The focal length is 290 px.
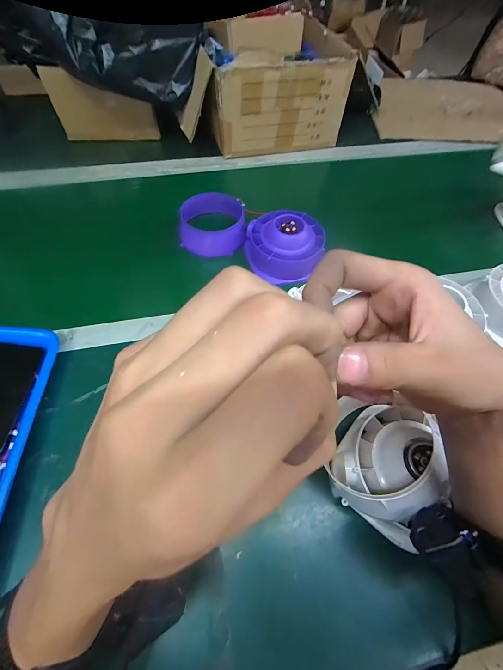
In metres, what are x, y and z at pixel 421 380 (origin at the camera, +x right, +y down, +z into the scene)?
(0.074, 0.020, 0.128)

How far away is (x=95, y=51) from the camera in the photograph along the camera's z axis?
0.524 metres

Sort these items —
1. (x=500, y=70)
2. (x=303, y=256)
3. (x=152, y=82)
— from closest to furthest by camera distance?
1. (x=303, y=256)
2. (x=152, y=82)
3. (x=500, y=70)

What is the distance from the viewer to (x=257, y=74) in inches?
22.20

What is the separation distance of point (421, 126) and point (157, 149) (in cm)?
73.4

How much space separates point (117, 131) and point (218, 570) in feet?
2.814

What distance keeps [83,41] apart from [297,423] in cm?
76.0

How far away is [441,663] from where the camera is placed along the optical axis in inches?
10.56

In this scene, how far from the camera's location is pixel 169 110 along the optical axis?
0.700m

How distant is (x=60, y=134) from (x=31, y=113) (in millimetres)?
77

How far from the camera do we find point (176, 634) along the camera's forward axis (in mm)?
280

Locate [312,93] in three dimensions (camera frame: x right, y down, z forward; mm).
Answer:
(129, -508, 619)

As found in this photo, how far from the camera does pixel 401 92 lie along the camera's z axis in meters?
0.800

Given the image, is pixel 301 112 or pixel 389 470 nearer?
pixel 389 470

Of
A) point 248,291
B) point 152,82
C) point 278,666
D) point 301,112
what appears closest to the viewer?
point 248,291

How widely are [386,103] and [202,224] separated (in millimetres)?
713

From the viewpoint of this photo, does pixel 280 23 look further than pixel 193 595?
Yes

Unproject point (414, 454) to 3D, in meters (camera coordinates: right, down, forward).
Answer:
(0.169, 0.125, 0.306)

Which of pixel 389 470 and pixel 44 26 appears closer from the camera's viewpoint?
pixel 389 470

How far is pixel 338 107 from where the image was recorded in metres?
0.661

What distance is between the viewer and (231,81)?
1.866ft

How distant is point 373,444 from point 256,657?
0.226 m

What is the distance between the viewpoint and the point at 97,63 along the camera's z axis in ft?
1.704
